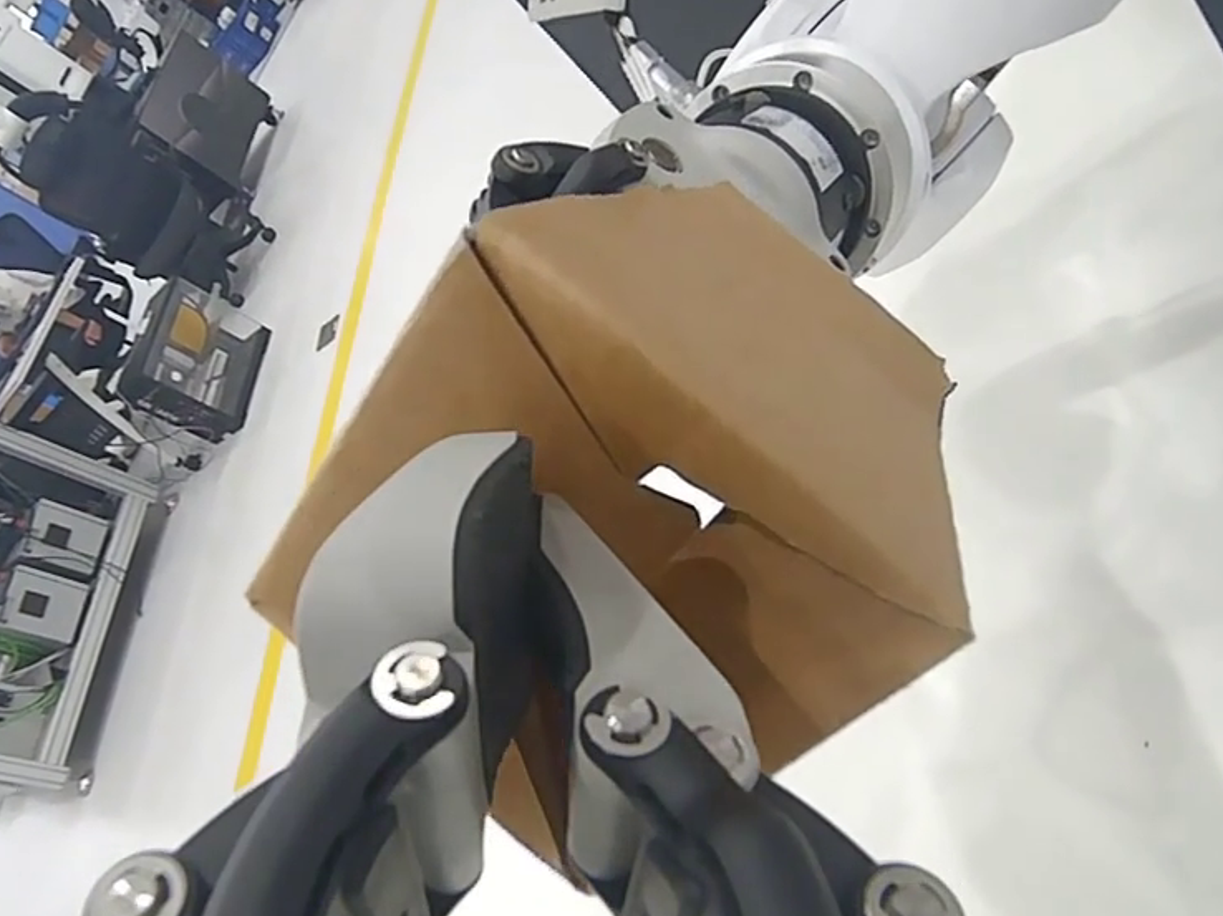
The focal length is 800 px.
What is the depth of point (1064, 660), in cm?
32.5
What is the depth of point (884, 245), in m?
0.259
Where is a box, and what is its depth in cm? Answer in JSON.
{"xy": [65, 539], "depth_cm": 294.3}
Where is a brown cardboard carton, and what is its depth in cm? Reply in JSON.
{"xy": [633, 333], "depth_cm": 12.0}
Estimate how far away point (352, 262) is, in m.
2.865
